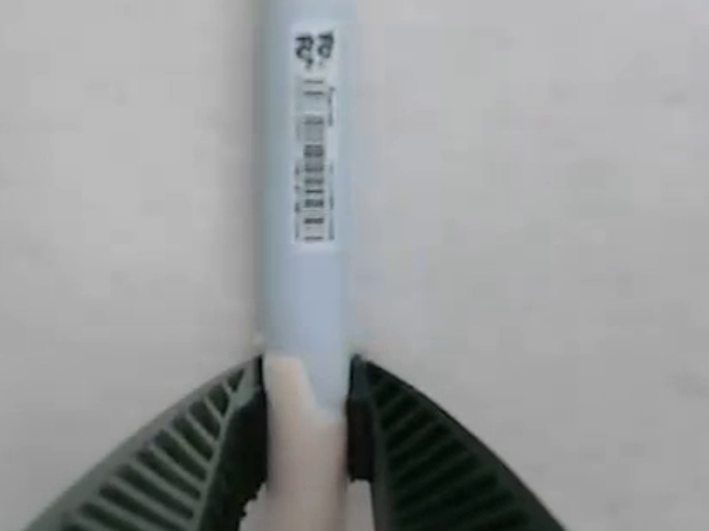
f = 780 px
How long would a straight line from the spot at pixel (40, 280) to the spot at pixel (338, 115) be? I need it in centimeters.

6 centimeters.

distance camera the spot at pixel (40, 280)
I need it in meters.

0.14 meters.

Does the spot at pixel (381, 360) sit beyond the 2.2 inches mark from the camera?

Yep.

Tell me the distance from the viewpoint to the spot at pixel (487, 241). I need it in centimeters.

13 centimeters.

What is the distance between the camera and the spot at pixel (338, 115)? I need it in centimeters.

13 centimeters.

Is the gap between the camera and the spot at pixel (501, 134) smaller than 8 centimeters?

Nope.

